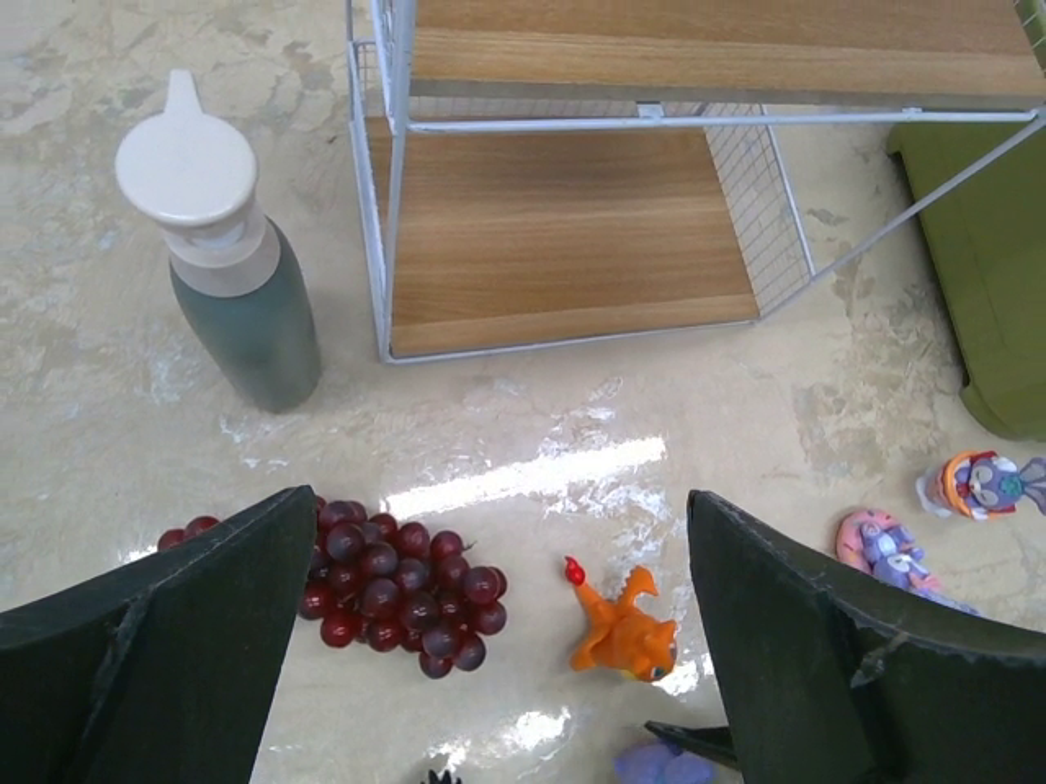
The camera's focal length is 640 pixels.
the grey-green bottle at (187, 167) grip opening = 5 cm
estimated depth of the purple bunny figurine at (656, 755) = 36 cm
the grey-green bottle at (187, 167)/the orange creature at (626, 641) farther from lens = The orange creature
